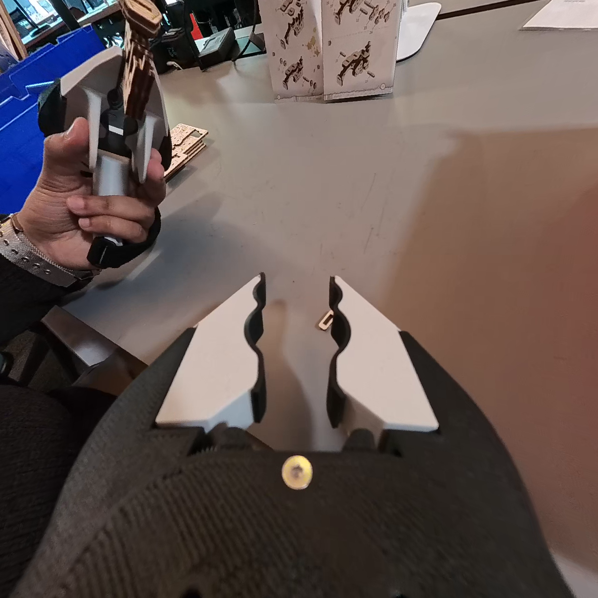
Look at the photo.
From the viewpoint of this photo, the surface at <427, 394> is 69mm away.
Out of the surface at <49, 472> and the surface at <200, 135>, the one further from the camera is the surface at <200, 135>.
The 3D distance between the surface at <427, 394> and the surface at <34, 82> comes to 1075mm.
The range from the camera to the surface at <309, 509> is 45mm.
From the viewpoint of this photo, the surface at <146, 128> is 185mm away.
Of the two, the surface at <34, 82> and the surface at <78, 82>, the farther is the surface at <34, 82>.
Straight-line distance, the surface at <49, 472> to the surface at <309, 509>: 213mm.
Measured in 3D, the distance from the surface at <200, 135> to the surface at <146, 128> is 250mm.
